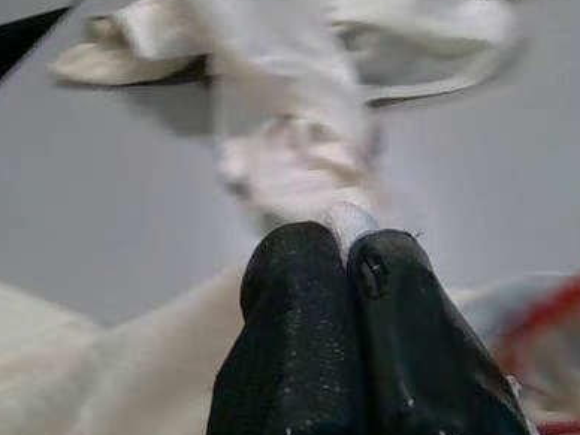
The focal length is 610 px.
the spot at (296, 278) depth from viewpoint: 7.6 cm
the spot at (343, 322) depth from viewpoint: 6.9 cm
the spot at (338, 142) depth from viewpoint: 39.2 cm
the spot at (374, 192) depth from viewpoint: 36.5 cm
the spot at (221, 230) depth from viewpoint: 40.8 cm
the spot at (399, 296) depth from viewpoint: 7.3 cm
